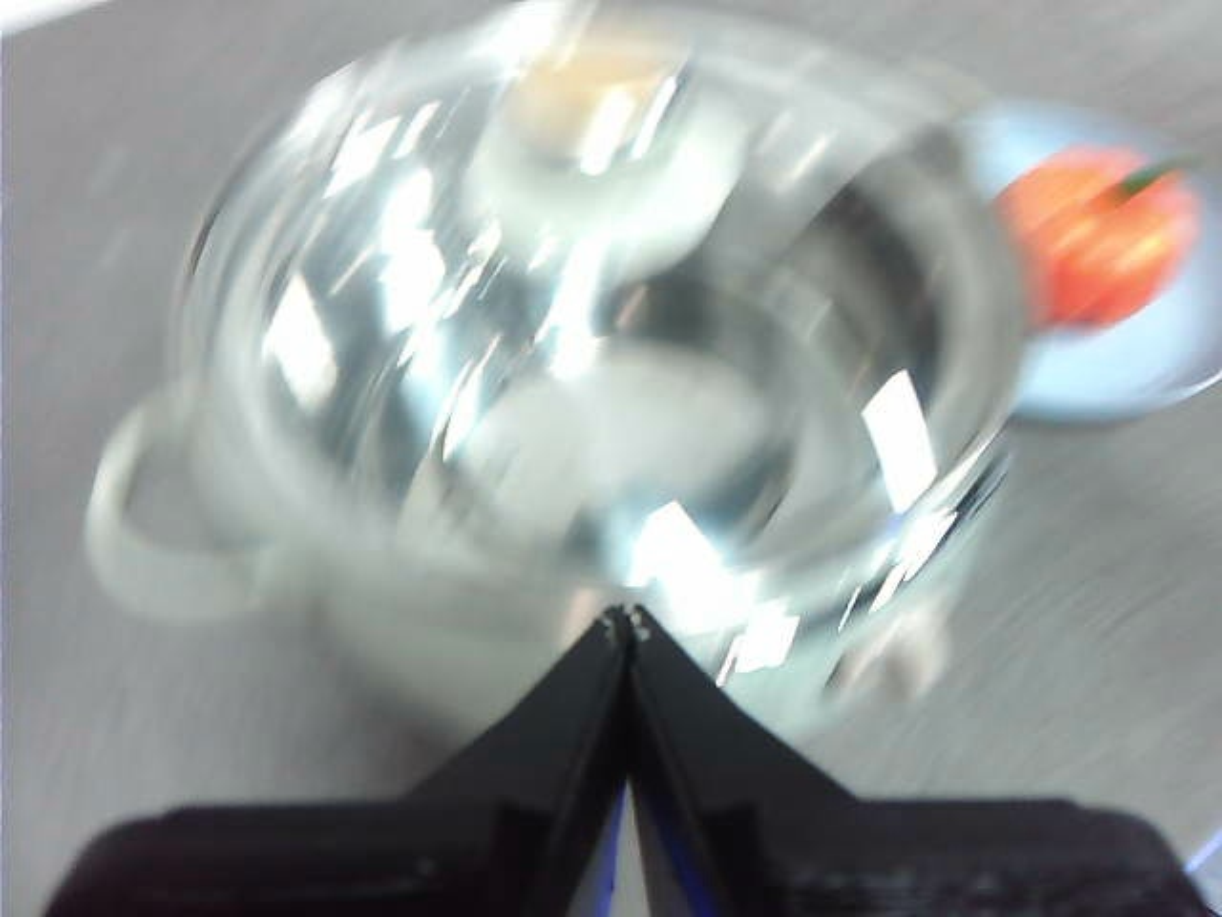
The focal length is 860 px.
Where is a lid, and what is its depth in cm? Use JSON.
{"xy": [468, 352], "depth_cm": 34.7}
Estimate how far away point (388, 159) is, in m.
0.30
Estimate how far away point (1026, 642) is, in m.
0.32
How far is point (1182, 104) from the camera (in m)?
0.49
